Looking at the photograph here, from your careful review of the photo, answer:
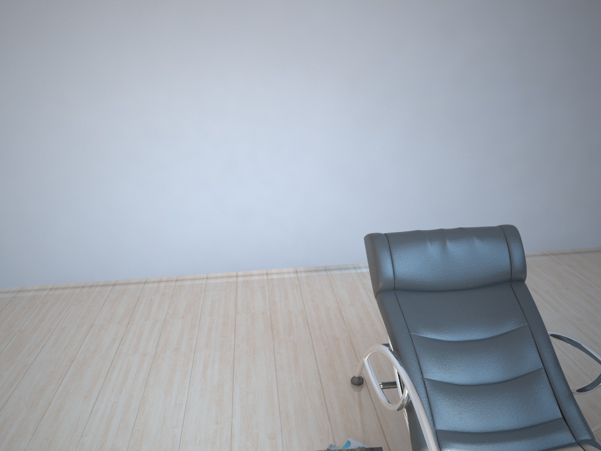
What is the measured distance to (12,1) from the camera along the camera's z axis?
3511mm

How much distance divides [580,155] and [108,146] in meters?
3.76

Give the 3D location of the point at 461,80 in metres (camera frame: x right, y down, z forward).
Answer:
(1.23, -1.11, 3.98)

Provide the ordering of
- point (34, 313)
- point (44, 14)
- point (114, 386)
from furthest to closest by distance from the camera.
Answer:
point (34, 313) → point (44, 14) → point (114, 386)

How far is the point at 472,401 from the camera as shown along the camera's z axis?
2106 mm

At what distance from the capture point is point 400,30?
3.82 metres

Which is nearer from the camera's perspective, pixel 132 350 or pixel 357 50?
pixel 132 350

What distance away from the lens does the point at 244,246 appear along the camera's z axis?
14.0 ft

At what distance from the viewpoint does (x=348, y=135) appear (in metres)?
4.04

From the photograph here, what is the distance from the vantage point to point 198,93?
3.83m

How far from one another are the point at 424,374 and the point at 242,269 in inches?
95.1

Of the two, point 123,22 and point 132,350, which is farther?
point 123,22

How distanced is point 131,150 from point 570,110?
11.3 ft

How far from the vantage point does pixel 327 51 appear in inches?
150

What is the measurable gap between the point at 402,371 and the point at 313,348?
4.62 ft

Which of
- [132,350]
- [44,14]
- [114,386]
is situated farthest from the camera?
[44,14]

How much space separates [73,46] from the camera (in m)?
3.64

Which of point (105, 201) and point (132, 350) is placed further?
point (105, 201)

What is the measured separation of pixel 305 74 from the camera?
3.86 meters

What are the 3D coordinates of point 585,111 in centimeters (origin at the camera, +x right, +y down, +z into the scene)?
(228, -91, 417)

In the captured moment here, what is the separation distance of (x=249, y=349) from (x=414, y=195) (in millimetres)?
1889

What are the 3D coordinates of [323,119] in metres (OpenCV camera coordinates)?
(0.17, -0.81, 3.98)

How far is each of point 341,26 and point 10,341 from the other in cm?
316
